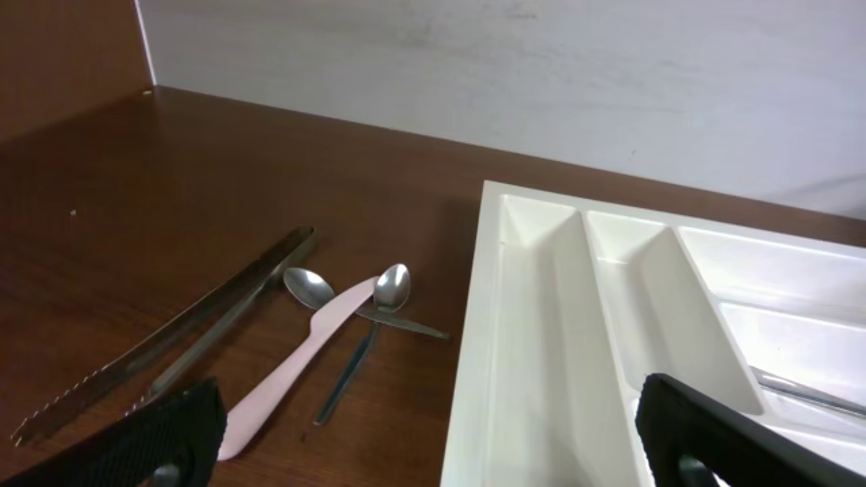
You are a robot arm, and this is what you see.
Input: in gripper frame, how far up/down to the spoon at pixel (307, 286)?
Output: 10.0 cm down.
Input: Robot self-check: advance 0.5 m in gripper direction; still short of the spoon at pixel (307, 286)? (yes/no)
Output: no
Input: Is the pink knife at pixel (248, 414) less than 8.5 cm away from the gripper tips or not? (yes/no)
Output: no
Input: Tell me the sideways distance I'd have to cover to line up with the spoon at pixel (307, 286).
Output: 9.5 cm left.
